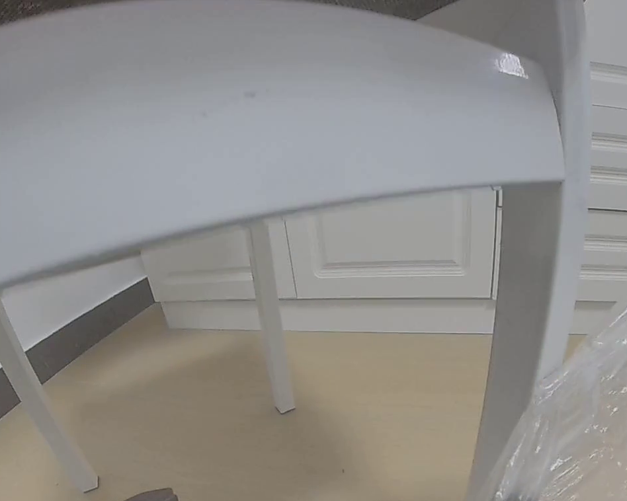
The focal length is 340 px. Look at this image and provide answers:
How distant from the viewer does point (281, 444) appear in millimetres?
429

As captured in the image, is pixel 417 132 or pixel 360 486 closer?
pixel 417 132

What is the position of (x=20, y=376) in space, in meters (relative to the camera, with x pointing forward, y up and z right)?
(0.314, -0.129, -0.352)

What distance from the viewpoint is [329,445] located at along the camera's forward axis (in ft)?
1.367

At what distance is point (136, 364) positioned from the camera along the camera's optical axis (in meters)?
0.711

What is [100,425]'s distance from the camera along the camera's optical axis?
501 millimetres

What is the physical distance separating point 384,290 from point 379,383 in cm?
20.3

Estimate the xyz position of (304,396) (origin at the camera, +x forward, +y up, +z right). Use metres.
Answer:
(0.538, -0.242, -0.017)

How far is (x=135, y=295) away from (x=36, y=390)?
29.11 inches

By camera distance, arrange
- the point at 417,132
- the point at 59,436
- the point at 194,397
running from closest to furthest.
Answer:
1. the point at 417,132
2. the point at 59,436
3. the point at 194,397

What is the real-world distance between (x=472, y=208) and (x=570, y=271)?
1.726ft

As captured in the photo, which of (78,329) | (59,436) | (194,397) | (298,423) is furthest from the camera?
(78,329)

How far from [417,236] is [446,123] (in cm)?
58.4

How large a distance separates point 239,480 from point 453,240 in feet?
1.755

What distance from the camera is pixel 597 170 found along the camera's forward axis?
49.6cm

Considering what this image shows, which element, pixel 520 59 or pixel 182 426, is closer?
pixel 520 59

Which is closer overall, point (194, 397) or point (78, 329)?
point (194, 397)

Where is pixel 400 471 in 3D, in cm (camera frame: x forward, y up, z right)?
(35.4, -26.8, 10.7)

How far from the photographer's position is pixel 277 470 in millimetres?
381

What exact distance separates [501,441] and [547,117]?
135 mm

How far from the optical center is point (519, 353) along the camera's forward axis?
11.8 cm

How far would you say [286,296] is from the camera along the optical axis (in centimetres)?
74.6

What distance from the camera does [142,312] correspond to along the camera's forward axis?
1.038 m
